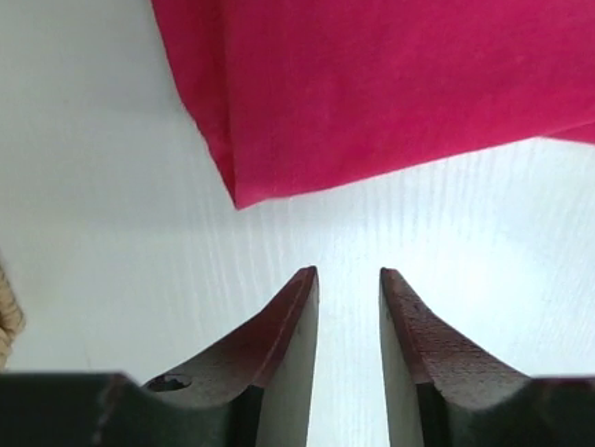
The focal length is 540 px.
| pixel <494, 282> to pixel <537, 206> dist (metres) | 0.038 |
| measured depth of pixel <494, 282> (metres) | 0.213 |
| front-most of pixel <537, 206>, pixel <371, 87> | pixel <371, 87> |
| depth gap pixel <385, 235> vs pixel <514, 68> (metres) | 0.047 |
